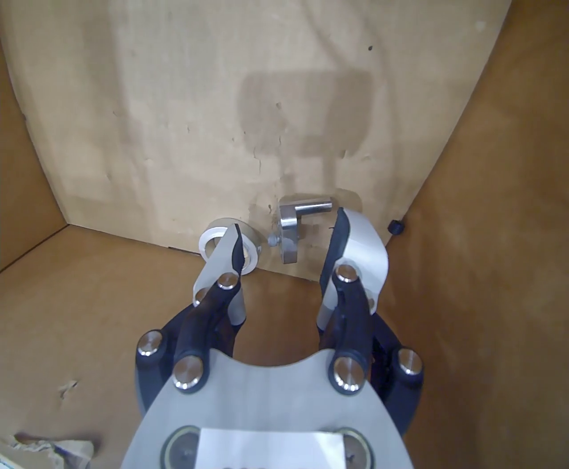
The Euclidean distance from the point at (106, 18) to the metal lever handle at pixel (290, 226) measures one hundred fifty millimetres.
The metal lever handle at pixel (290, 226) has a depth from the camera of one hundred thirty-three millimetres.
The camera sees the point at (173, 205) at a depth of one hundred sixty-five millimetres.
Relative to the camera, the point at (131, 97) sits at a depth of one hundred twenty-two millimetres.
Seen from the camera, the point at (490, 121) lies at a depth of eighty-seven millimetres.
